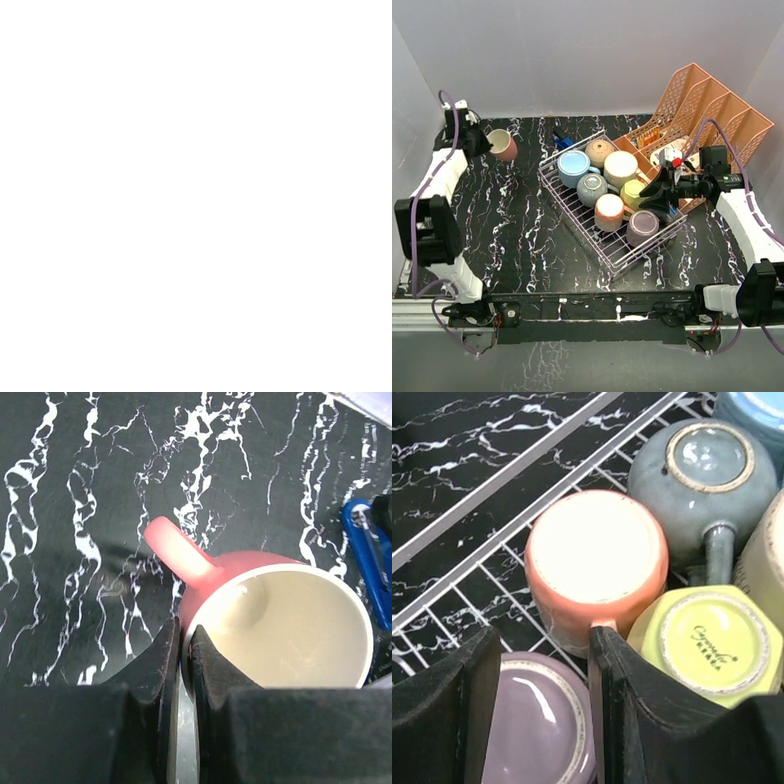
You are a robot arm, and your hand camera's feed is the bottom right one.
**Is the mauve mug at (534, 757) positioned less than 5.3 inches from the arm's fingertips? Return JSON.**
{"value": true}

